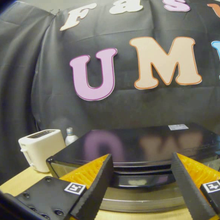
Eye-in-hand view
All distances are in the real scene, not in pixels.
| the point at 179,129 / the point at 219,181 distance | 0.223 m |
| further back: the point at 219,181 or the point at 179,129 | The point at 179,129 |
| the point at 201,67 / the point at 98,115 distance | 0.624 m |
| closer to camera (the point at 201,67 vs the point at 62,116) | The point at 201,67 |
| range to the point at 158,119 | 0.567 m |
